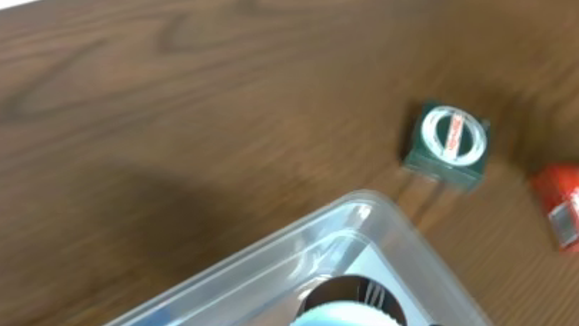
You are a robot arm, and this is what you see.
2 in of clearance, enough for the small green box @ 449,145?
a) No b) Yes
a) No
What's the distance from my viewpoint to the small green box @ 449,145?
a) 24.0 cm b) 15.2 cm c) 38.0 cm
c) 38.0 cm
